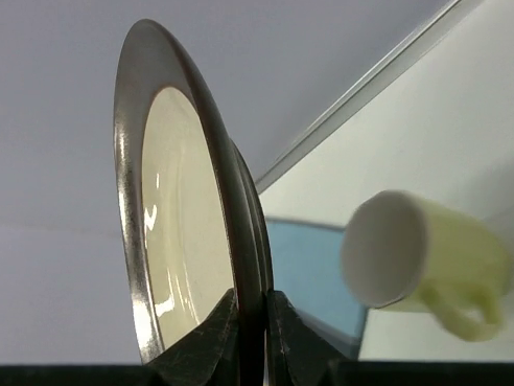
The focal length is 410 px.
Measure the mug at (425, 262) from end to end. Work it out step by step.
Actual size ~ 12.6 cm
Edge pixels: (345, 235), (506, 290)
Size in pixels = sqrt((506 - 345)**2 + (290 - 235)**2) = 170 px
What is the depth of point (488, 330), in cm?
28.2
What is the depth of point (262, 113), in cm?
57.3
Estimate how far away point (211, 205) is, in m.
0.188
